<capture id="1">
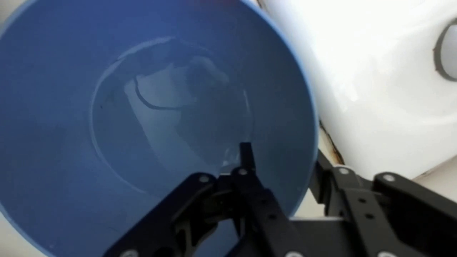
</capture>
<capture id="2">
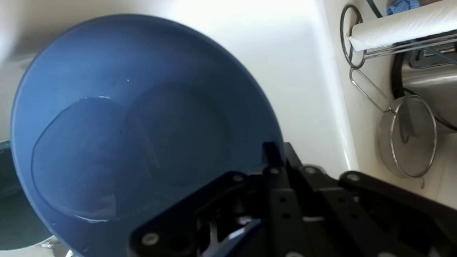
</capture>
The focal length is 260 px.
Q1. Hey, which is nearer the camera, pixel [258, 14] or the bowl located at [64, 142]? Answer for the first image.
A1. pixel [258, 14]

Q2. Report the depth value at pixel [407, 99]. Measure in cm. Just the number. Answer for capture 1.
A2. 19.5

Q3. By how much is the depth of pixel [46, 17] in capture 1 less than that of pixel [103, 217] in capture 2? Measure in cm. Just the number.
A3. 7.2

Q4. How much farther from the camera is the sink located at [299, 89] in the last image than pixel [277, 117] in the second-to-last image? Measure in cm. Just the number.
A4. 29.5

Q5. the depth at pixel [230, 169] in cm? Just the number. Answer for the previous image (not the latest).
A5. 20.1

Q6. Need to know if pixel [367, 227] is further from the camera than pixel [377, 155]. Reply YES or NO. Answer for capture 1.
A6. NO

